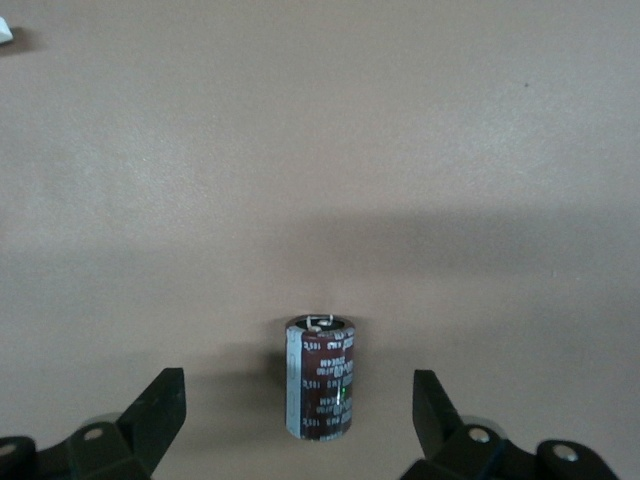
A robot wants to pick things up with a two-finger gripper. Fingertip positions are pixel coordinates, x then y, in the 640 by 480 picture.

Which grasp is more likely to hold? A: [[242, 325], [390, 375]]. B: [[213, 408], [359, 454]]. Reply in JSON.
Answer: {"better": "A", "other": "slips"}

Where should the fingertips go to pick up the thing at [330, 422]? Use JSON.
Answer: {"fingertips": [[261, 363], [373, 363]]}

